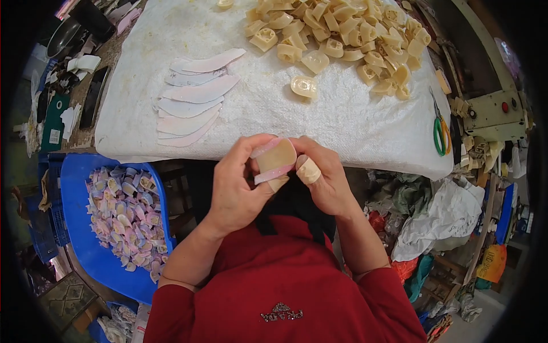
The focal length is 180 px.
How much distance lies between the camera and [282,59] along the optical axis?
25.9cm

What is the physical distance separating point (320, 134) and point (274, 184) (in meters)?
0.131

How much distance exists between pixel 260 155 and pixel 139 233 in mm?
484

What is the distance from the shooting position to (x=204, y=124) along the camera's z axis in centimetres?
25.5

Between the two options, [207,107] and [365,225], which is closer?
[365,225]

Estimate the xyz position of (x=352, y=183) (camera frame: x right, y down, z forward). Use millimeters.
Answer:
(497, 65, 1028)

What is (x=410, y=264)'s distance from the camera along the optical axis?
782mm

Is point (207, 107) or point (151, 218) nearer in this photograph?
point (207, 107)

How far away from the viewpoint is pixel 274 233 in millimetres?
331

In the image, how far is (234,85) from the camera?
259 millimetres

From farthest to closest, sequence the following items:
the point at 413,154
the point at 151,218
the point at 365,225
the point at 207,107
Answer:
the point at 151,218, the point at 413,154, the point at 207,107, the point at 365,225

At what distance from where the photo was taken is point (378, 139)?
28.6 cm

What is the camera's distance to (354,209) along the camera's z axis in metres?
0.216

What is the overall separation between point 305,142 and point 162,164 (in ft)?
3.446

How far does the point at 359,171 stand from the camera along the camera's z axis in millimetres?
1029

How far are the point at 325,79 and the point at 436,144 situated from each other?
344 millimetres

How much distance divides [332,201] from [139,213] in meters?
0.511

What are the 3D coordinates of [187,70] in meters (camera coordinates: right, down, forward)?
(-0.155, -0.184, 0.247)

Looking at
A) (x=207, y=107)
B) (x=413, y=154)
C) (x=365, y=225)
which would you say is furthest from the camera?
(x=413, y=154)

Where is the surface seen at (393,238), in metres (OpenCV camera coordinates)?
(0.781, 0.429, 0.895)

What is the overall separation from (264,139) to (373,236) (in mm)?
221

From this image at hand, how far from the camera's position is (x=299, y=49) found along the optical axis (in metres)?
0.235
